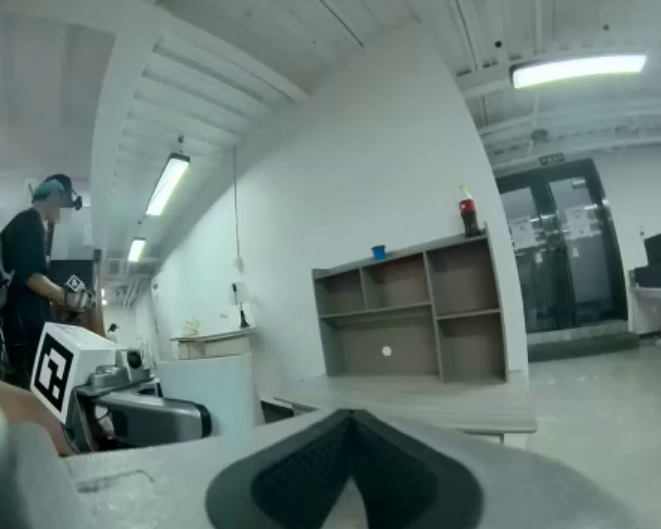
Comparing how far pixel (160, 196) and pixel (509, 314) are from the camera, the farther is pixel (160, 196).
The distance of pixel (386, 496) from pixel (364, 365) is about 46.5 inches.
In this photo, of pixel (555, 295) and pixel (364, 365), the one closer to the camera is pixel (364, 365).
The camera sees pixel (498, 413) at a depth of 17.3 inches.
Between pixel (386, 496) and pixel (254, 148), the one that comes first in depth is pixel (386, 496).
The vector from pixel (509, 314) to pixel (160, 196) has a length of 120.5 inches.
